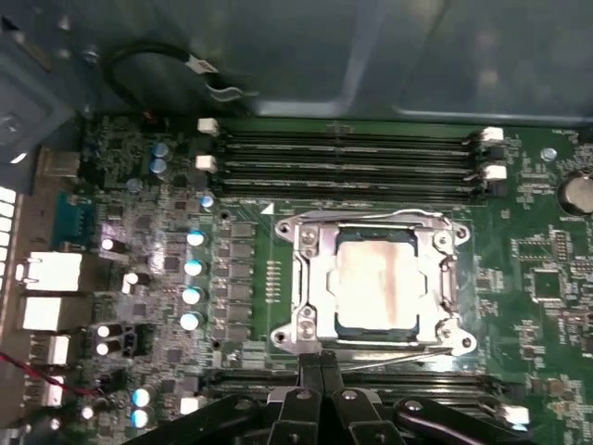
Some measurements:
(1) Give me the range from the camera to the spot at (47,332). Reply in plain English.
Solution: From the look of it, the spot at (47,332) is 16.7 centimetres from the camera.
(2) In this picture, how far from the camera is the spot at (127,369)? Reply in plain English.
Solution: The z-distance from the camera to the spot at (127,369) is 18.1 centimetres.
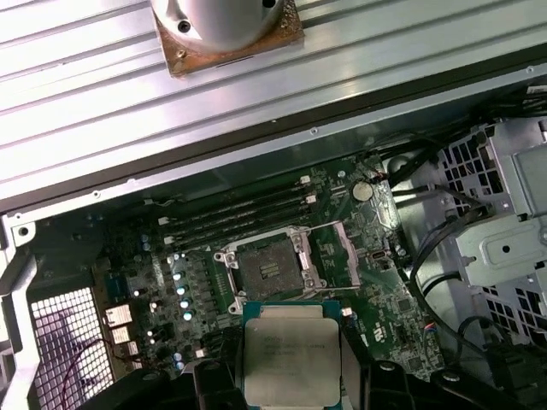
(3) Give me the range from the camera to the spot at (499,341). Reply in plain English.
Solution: From the look of it, the spot at (499,341) is 34.3 centimetres from the camera.
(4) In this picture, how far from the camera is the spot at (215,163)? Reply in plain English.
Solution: The z-distance from the camera to the spot at (215,163) is 20.4 centimetres.
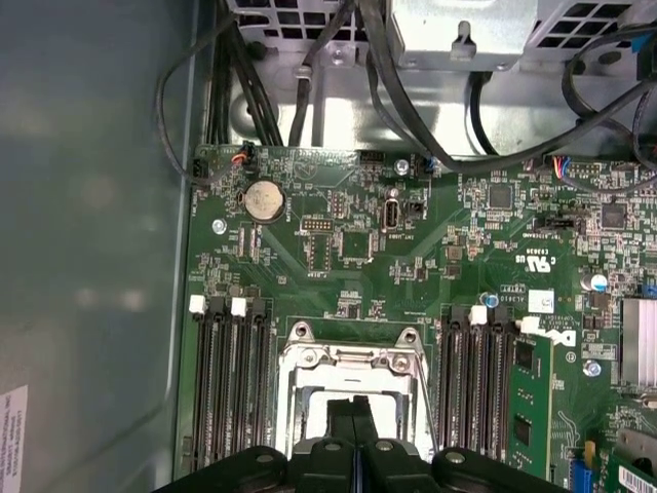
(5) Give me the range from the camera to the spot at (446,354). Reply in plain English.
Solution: From the look of it, the spot at (446,354) is 20.5 centimetres from the camera.
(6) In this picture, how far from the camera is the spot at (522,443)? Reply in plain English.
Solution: The z-distance from the camera to the spot at (522,443) is 18.7 centimetres.
